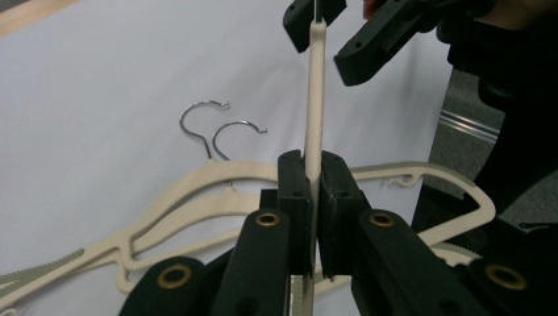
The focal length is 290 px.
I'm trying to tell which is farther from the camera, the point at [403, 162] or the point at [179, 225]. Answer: The point at [403, 162].
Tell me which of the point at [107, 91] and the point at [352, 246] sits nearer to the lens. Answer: The point at [352, 246].
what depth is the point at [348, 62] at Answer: ~0.130 m.
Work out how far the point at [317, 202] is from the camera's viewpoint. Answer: ~0.089 m.
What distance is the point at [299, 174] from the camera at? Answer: ~0.091 m.
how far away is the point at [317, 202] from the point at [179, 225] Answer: ~0.160 m.
